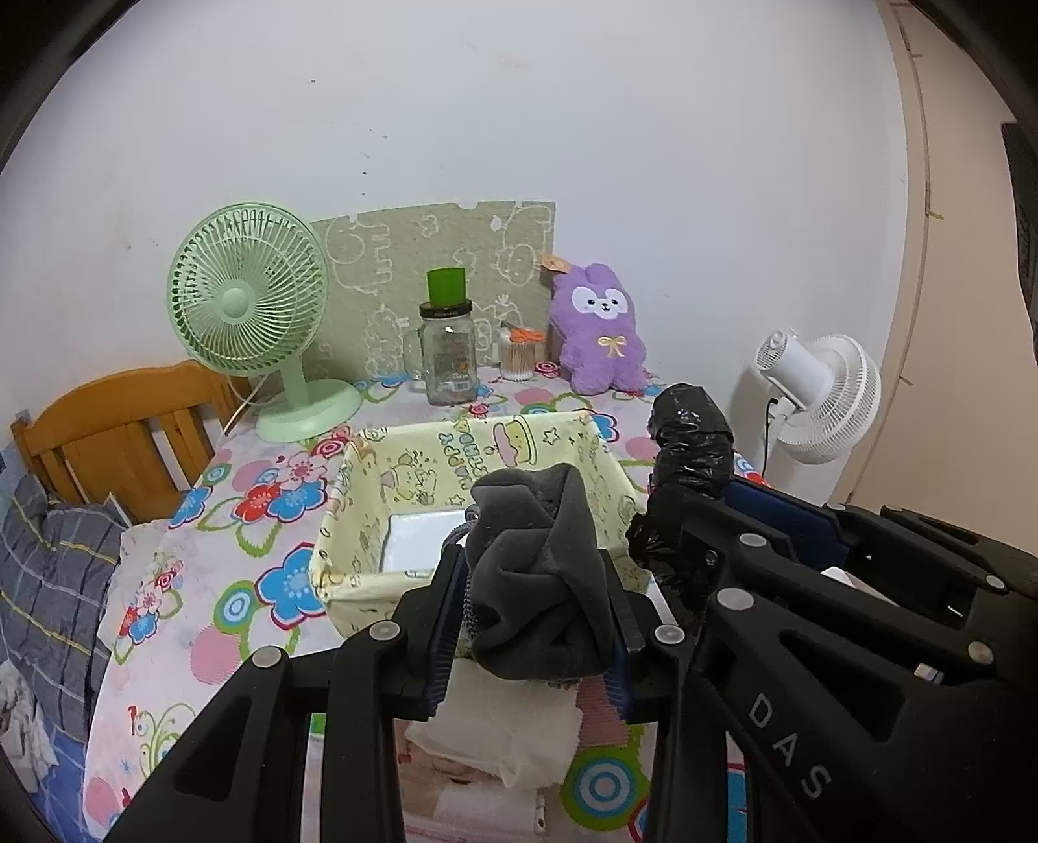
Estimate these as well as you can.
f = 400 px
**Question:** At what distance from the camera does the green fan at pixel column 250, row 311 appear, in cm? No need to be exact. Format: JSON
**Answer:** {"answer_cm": 35}

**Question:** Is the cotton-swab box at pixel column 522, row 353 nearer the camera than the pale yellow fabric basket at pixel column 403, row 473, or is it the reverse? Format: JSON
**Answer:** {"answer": "pale yellow fabric basket"}

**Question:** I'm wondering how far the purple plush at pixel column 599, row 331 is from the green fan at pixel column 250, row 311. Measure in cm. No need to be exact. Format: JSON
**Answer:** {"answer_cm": 47}

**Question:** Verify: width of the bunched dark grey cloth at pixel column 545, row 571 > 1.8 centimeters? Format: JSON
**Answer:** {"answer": true}

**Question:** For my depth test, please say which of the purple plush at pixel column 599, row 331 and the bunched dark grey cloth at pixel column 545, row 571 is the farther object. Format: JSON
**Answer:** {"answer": "purple plush"}

